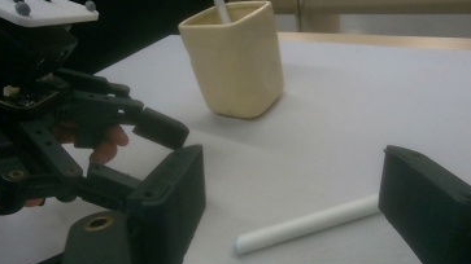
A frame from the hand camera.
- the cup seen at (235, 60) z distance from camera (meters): 0.28
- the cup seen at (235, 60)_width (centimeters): 10
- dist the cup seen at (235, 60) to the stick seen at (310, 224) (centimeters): 17
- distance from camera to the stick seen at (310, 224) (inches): 8
